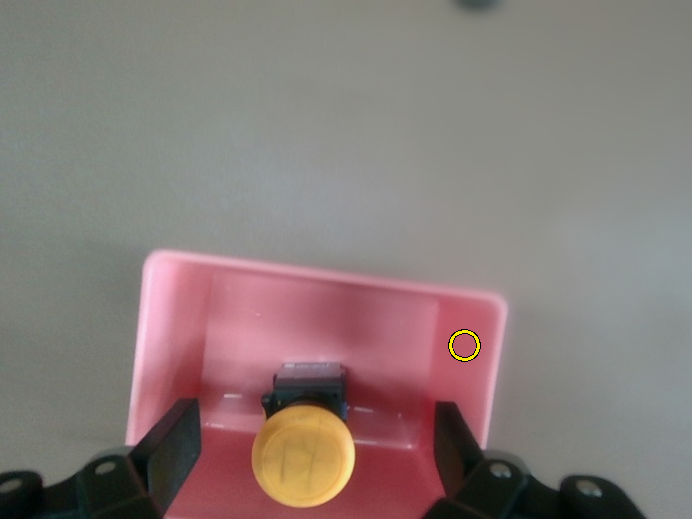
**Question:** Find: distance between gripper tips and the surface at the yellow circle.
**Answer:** Distance is 3 in.

